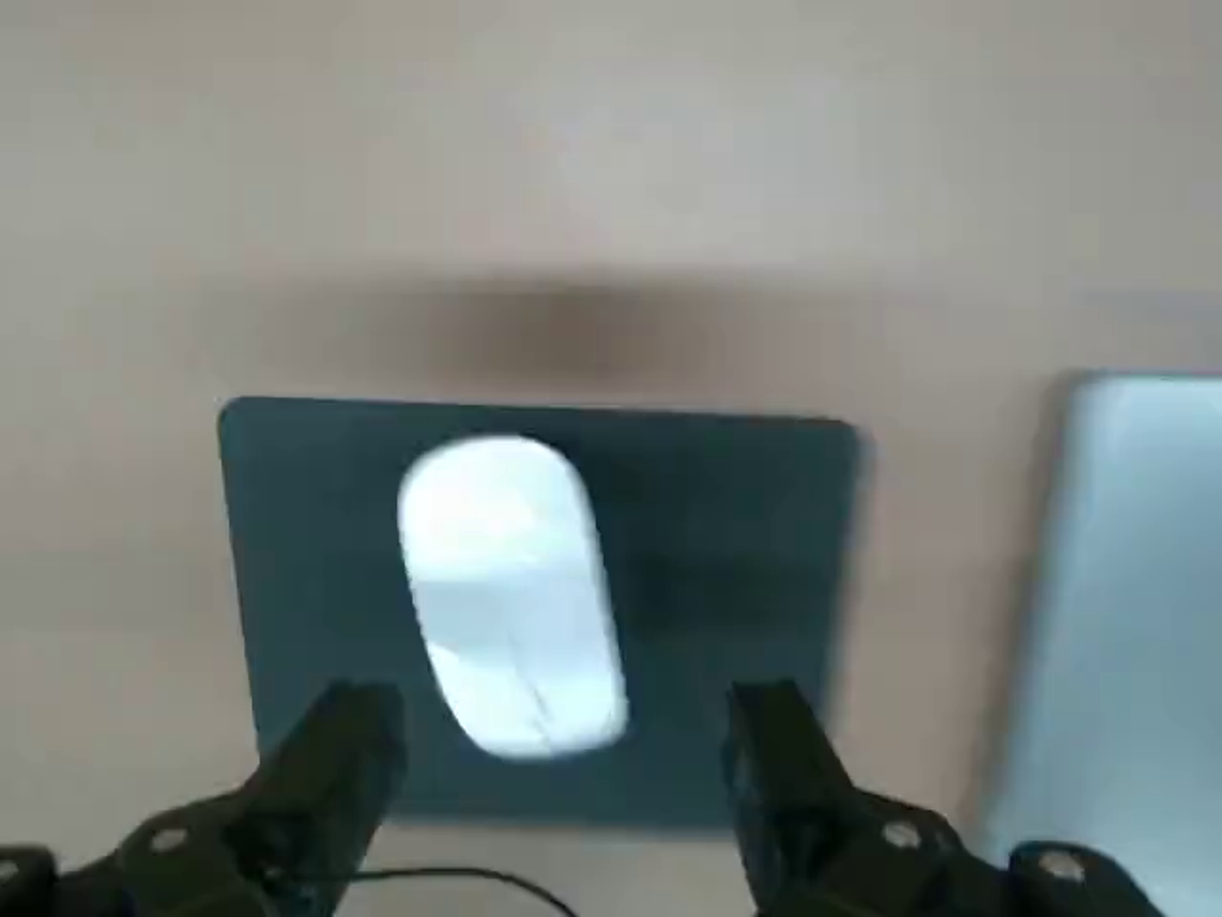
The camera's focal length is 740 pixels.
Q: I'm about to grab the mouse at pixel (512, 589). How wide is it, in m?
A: Close to 0.058 meters.
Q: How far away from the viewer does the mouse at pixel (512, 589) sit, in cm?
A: About 22.3 centimeters from the camera.
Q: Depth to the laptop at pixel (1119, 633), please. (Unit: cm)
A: It's roughly 24.1 centimeters from the lens.
